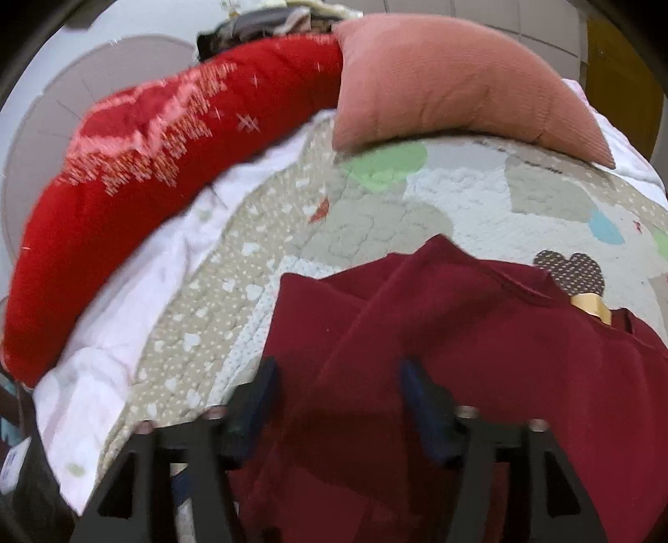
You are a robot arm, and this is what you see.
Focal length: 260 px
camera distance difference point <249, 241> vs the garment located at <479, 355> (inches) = 4.3
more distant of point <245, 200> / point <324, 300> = point <245, 200>
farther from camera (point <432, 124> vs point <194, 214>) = point <194, 214>
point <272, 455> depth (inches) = 4.0
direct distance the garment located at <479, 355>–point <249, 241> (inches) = 8.1
